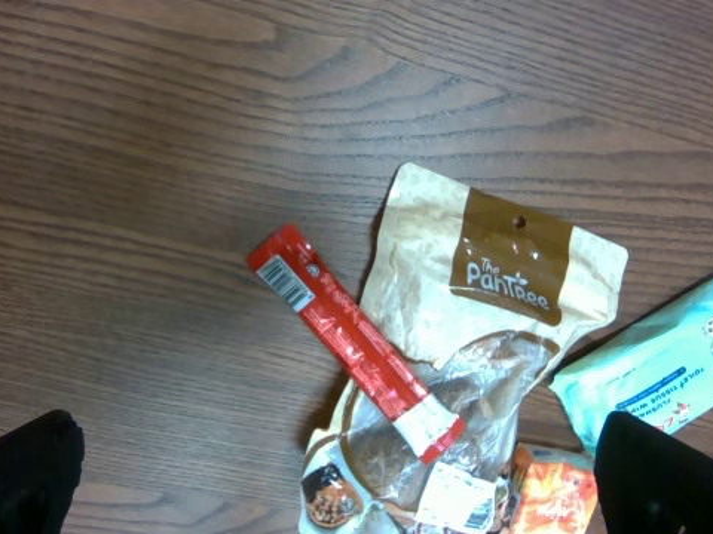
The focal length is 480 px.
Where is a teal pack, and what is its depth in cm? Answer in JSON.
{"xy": [684, 358], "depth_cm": 29.3}
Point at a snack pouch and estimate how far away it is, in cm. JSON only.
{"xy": [493, 282], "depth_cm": 26.5}
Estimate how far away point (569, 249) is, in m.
0.280
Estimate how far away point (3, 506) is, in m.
0.065
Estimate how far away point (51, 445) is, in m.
0.077
